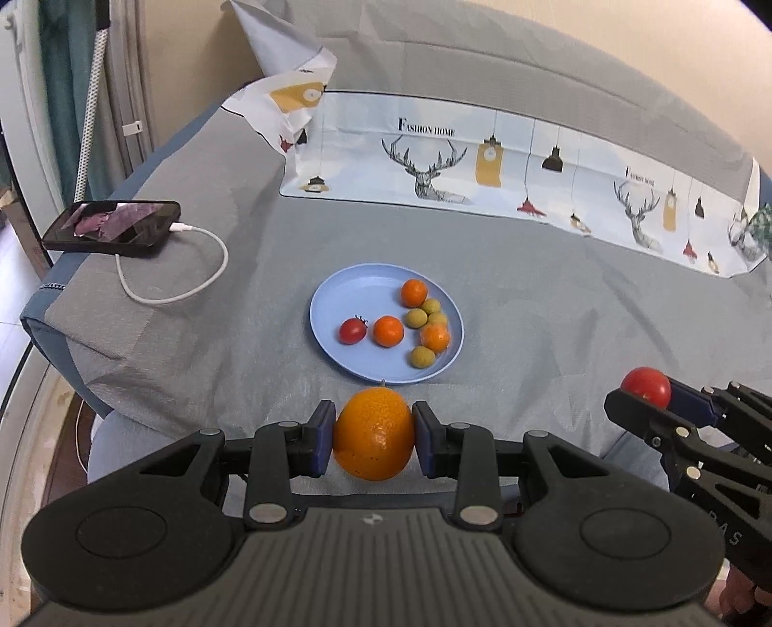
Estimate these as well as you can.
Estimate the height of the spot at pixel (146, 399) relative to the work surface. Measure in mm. Its height is 108 mm.
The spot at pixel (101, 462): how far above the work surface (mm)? Its height is 74 mm.
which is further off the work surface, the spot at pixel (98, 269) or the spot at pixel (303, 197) The spot at pixel (98, 269) is higher.
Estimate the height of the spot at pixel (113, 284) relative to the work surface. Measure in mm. Its height is 165 mm.
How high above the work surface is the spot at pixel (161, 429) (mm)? It's 78 mm up.
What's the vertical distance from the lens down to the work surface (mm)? The camera is at 358 mm.
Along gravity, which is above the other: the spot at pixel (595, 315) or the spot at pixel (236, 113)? The spot at pixel (236, 113) is higher.
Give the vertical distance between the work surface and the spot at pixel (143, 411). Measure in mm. Its height is 98 mm.
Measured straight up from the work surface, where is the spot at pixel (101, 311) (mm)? Its height is 164 mm.
